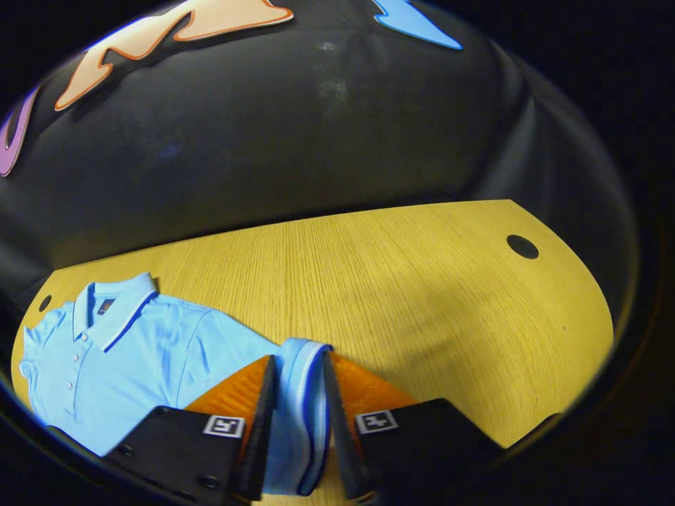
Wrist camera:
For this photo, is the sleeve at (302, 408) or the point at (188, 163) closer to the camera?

the sleeve at (302, 408)

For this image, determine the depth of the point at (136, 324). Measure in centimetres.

~15.2 cm

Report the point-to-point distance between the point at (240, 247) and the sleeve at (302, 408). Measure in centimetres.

~20.1 cm

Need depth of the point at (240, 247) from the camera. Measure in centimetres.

~23.8 cm

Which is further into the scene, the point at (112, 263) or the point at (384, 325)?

the point at (112, 263)

